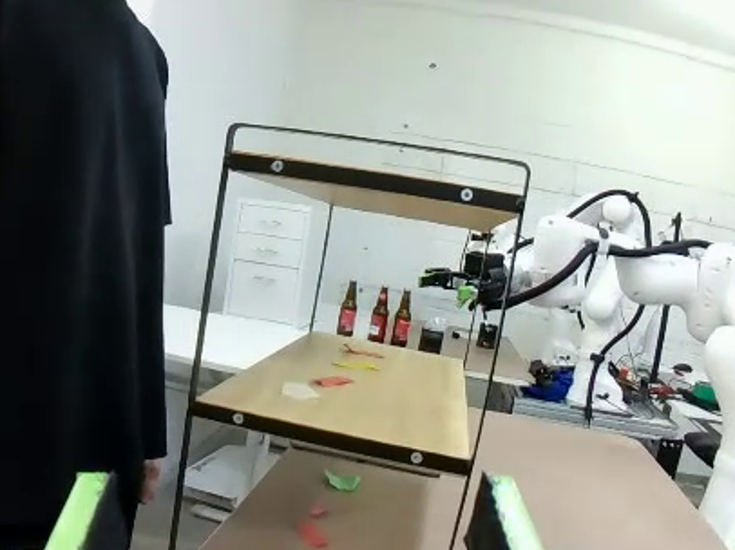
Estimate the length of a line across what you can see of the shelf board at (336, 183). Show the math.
True size ≈ 19.9 cm
Endpoints: (229, 165), (516, 215)
Size in pixels = √((516 − 229)² + (215 − 165)²) = 291 px
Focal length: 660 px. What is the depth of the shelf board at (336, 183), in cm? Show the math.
Depth = focal length × true size / size in pixels = 660 × 19.9 / 291 = 45.1 cm
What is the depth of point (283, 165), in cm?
44.0
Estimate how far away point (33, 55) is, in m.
0.577
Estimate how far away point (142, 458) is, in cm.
78.2
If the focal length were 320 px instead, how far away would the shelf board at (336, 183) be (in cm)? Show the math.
Depth = focal length × true size / size in pixels = 320 × 19.9 / 291 = 21.9 cm
